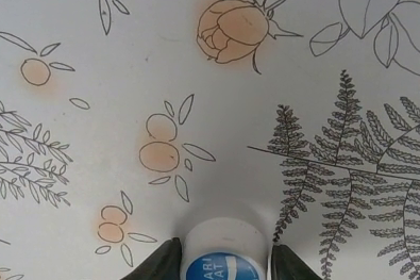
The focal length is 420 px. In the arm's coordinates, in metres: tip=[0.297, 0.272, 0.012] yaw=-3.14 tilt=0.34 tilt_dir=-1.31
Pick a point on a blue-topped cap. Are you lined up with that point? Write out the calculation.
Blue-topped cap: at (222, 275)
Spot straight below the gripper: (225, 251)
Offset right in the image ≈ 0.001 m
Offset up in the image ≈ 0.003 m
Image right, in the arm's axes = (cos(yaw), sin(yaw)) = (cos(-3.14), sin(-3.14)) = (-1.000, -0.002)
Image up, in the arm's axes = (-sin(yaw), cos(yaw)) = (0.002, -1.000)
Move = offset right × image right + offset up × image up = 0.001 × (-1.000, -0.002) + 0.003 × (0.002, -1.000) = (-0.001, -0.003) m
New position = tip + move = (0.297, 0.272) + (-0.001, -0.003) = (0.296, 0.269) m
Length of the move = √((-0.001)² + (-0.003)²) = 0.003 m
Lined up (within 0.02 m)? 0.003 < 0.02, so yes
